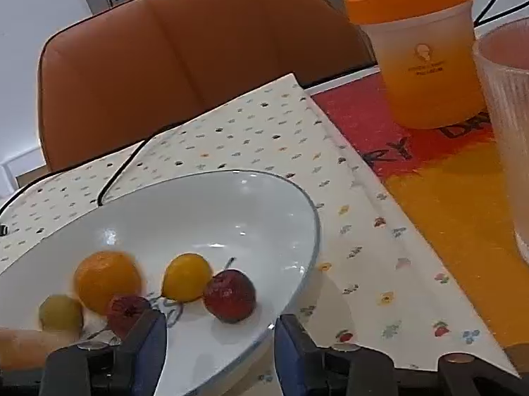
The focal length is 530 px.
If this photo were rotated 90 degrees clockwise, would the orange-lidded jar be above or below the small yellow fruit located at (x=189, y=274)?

Below.

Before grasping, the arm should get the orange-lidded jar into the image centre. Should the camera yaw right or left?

Right.

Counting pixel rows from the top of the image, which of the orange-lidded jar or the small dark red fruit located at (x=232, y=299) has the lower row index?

The orange-lidded jar.

